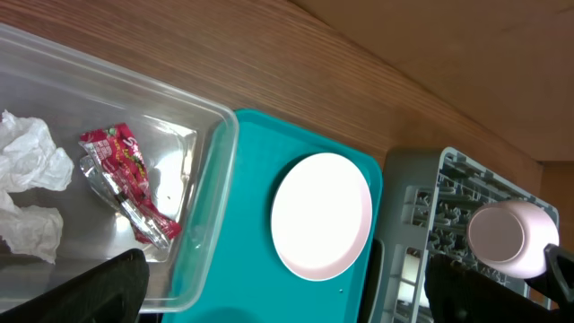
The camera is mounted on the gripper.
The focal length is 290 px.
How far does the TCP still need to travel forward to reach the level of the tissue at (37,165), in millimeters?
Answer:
about 163 millimeters
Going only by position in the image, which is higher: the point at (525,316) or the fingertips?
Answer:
the fingertips
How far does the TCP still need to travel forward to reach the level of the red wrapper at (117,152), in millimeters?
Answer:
about 194 millimeters
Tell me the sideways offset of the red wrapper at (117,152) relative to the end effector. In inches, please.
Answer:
left by 6.7 inches
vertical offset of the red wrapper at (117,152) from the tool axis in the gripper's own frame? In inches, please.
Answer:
down by 1.8 inches
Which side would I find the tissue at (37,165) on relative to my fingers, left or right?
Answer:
left
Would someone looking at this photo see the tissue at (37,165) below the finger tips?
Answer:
no
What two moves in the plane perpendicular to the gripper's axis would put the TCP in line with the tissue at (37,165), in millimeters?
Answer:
left by 227 millimeters, down by 46 millimeters
